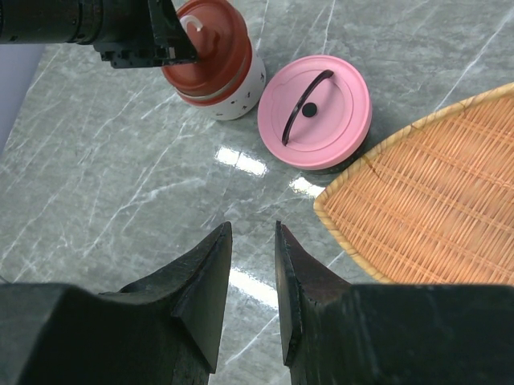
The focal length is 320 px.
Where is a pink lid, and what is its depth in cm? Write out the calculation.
Position in the image: (325, 138)
Edges: (289, 164), (342, 59)
Size in the image = √((342 − 289)² + (164 − 59)²) = 118 px
Physical size ≈ 12.1 cm
Depth = focal length × physical size / size in the image = 320 × 12.1 / 118 = 32.8 cm
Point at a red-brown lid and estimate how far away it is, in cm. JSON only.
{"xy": [220, 42], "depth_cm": 35.2}
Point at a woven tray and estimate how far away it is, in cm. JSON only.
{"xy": [420, 210], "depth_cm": 34.8}
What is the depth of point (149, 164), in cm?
49.6
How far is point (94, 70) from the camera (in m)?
0.57
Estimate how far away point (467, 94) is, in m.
0.35
